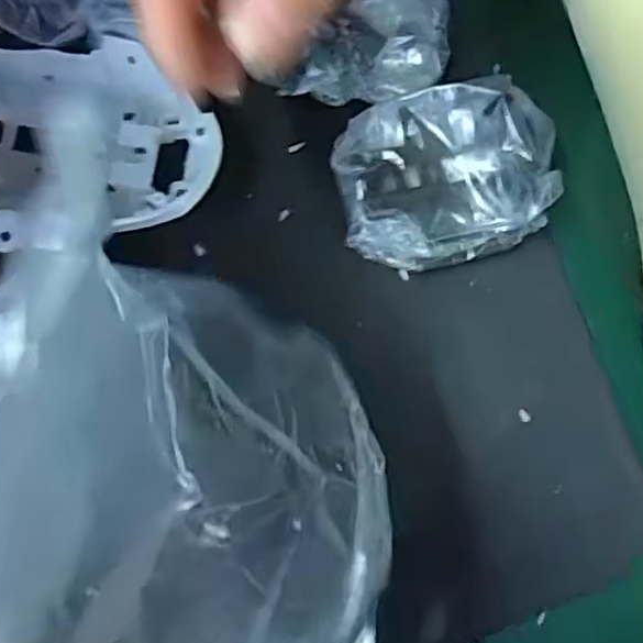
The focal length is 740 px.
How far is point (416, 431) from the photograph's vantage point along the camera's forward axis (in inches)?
10.74

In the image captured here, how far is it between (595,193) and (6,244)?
8.52 inches

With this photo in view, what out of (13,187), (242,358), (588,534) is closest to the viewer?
(242,358)

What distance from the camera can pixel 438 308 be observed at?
0.279 metres

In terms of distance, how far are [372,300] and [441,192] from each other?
49 millimetres

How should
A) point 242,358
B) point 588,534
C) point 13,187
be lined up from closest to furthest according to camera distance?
1. point 242,358
2. point 588,534
3. point 13,187

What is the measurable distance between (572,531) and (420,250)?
0.361ft

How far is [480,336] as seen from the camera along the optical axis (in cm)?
27.5

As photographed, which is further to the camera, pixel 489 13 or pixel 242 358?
pixel 489 13

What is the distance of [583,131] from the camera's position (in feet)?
0.951

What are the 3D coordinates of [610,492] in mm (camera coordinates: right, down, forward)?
(101, 59, 256)

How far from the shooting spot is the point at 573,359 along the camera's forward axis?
269 millimetres

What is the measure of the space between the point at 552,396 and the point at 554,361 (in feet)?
0.042

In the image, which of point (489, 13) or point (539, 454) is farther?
point (489, 13)

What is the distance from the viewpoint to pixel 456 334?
0.277m

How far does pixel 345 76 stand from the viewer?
0.270 metres

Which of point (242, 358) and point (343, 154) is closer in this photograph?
point (242, 358)

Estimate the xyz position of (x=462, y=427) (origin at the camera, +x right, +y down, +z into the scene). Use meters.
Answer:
(0.052, 0.038, 0.272)

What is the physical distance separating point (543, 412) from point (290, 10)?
0.542 feet

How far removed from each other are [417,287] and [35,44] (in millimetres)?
161

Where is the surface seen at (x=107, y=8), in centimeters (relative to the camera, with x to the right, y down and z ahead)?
(-7.4, -10.9, 25.8)

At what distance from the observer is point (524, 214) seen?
257 millimetres

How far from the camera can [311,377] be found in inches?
7.91
